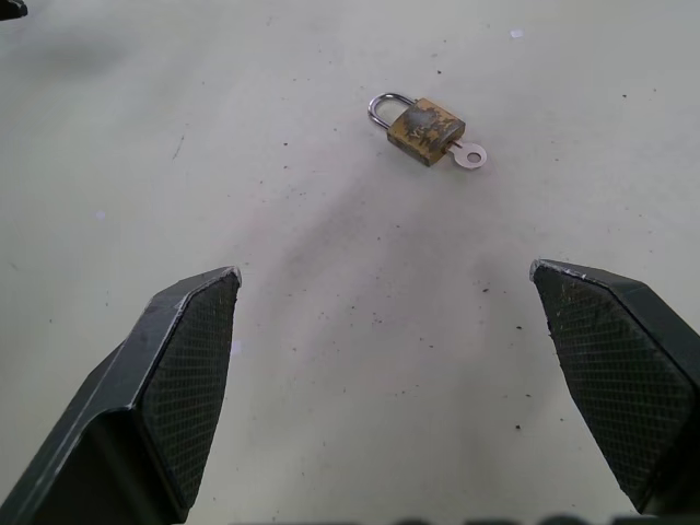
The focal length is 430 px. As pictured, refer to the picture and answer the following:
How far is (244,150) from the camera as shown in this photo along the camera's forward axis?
17.9cm

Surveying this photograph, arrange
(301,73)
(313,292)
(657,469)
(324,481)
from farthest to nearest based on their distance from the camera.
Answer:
(301,73), (313,292), (324,481), (657,469)

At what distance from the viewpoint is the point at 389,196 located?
0.516 feet

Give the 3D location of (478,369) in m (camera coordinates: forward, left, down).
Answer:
(0.124, -0.039, 0.031)

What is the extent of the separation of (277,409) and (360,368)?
2.8cm

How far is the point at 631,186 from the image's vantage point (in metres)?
0.14

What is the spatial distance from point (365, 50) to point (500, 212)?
98mm

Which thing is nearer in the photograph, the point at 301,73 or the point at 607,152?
the point at 607,152

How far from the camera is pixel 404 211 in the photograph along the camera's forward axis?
0.504 ft

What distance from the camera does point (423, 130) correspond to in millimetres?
158

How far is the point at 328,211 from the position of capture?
0.523 feet

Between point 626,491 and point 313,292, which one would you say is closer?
point 626,491

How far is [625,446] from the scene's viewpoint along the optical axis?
0.227 feet

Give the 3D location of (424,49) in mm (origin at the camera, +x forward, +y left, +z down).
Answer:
(183, -34, -91)

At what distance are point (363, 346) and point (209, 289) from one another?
65 mm

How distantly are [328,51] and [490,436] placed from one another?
169mm

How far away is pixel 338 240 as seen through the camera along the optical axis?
0.15 metres

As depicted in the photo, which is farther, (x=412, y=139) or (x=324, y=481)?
(x=412, y=139)

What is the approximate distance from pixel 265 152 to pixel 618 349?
0.472 feet

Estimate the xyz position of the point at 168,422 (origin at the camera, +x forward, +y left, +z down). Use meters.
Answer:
(0.063, 0.026, 0.024)

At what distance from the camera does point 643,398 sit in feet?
0.21

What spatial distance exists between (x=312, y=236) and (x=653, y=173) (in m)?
0.12

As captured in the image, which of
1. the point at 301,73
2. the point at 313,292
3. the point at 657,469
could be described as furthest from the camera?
the point at 301,73
